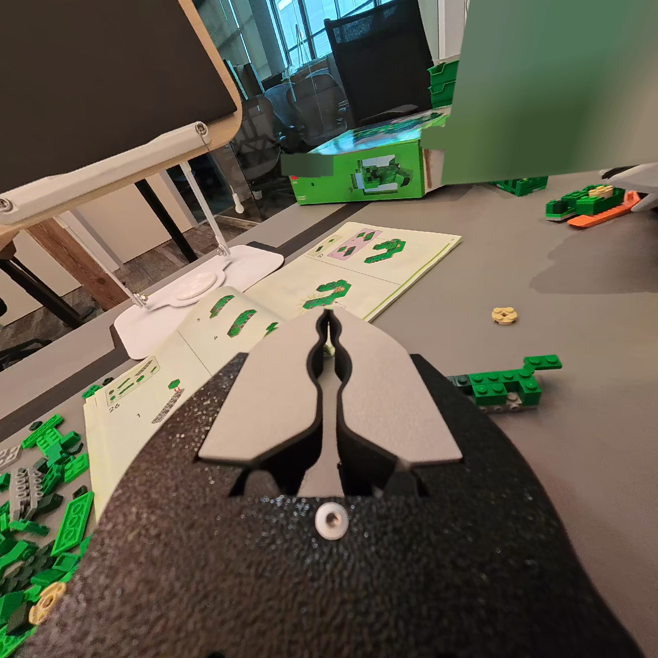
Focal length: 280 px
farther of the spot at pixel (x=36, y=229) and the spot at pixel (x=588, y=488) - The spot at pixel (x=36, y=229)
the spot at pixel (x=362, y=247) distance to camera - 0.351 m
estimated depth of the spot at pixel (x=38, y=202) - 0.245 m
range delta the spot at pixel (x=228, y=61) minus the spot at pixel (x=24, y=76) - 4.097 m
the spot at pixel (x=236, y=454) depth - 0.064 m
